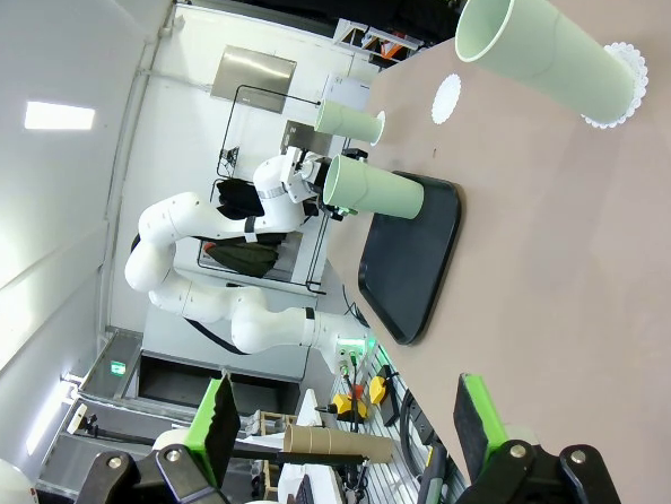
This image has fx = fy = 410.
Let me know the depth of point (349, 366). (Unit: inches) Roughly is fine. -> 44 in
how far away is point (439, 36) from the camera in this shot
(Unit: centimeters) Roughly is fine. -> 222 cm
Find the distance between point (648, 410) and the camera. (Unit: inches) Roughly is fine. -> 9 in
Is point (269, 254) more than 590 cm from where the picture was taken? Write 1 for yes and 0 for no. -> 0
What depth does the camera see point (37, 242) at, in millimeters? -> 2546 mm
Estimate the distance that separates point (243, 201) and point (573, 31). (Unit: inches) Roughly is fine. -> 159 in
